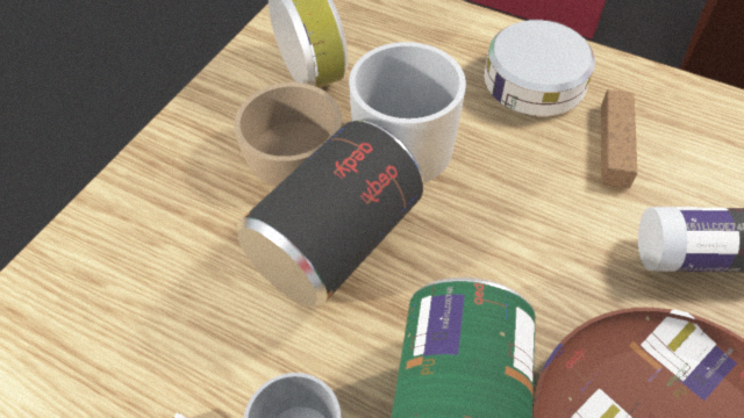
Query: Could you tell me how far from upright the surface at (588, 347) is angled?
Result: ~67°
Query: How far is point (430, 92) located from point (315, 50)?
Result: ~93 mm
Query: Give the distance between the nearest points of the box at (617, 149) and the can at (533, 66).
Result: ~15 mm
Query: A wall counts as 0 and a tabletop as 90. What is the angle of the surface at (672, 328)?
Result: ~61°
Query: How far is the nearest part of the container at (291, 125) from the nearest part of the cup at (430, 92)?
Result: ~7 mm
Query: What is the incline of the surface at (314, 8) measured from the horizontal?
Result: ~26°
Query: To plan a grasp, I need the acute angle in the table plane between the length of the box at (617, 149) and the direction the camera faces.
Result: ~12°
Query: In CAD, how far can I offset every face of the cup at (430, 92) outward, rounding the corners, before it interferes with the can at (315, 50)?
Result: ~29 mm
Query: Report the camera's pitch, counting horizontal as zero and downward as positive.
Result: ~54°
